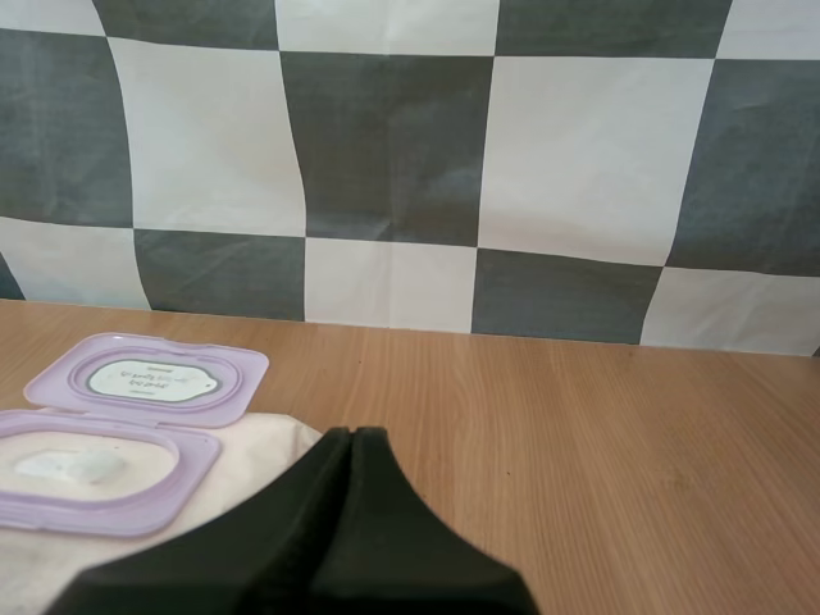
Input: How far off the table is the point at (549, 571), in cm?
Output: 0.0 centimeters
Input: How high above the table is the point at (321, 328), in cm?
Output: 0.0 centimeters
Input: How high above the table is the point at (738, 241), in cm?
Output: 11.0 centimeters
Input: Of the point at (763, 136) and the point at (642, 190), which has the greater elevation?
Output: The point at (763, 136)
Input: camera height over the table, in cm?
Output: 23.7 centimeters
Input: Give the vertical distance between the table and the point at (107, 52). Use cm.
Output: 22.0 centimeters
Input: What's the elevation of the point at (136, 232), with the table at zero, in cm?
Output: 7.4 centimeters
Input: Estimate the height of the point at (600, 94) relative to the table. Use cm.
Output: 21.1 centimeters
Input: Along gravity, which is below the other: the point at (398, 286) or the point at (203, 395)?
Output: The point at (398, 286)
